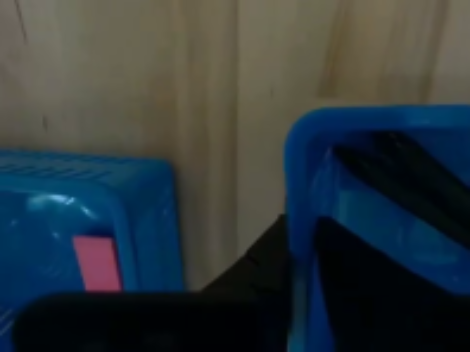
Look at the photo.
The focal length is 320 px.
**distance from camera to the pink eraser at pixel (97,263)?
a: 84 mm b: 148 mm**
b

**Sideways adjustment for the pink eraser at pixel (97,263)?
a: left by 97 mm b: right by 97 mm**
a

